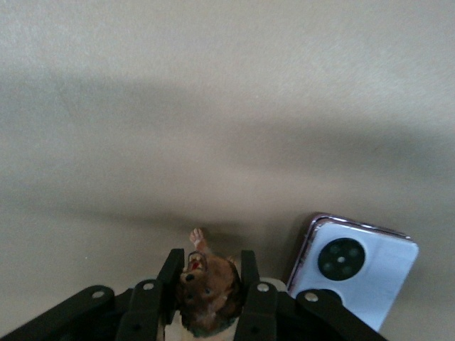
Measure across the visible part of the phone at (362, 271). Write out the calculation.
Real size ≈ 7.4 cm
Endpoints: (301, 247), (401, 286)
Apparent size = √((401 - 301)² + (286 - 247)²) = 107 px
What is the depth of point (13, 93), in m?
0.157
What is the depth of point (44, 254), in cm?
18.5
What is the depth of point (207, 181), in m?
0.175
